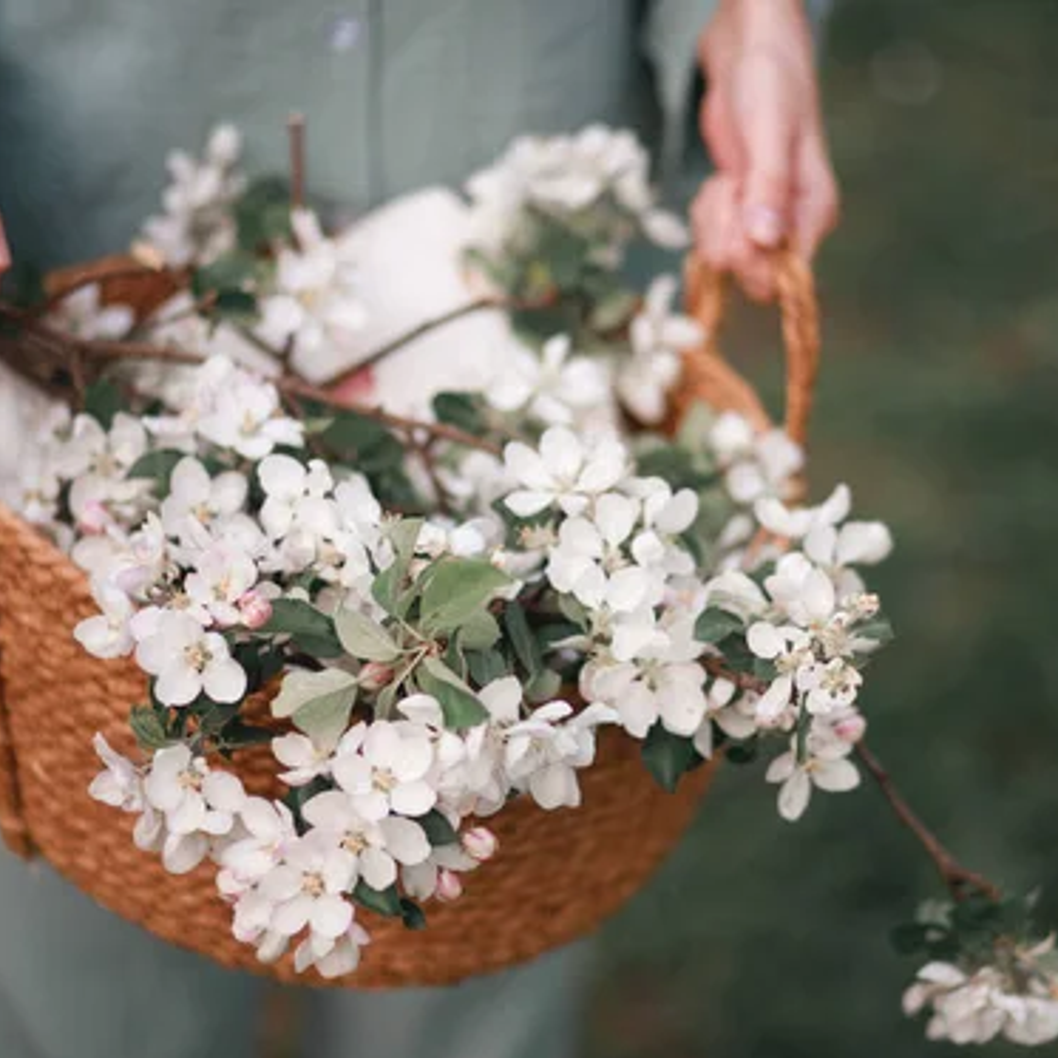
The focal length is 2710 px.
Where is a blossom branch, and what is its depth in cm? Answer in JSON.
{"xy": [923, 832], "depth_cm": 119.4}
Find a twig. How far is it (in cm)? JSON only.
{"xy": [381, 415], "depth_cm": 122.9}
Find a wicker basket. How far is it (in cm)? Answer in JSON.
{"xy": [80, 699], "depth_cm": 116.6}
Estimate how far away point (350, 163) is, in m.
1.40
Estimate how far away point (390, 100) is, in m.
1.39
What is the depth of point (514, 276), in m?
1.38
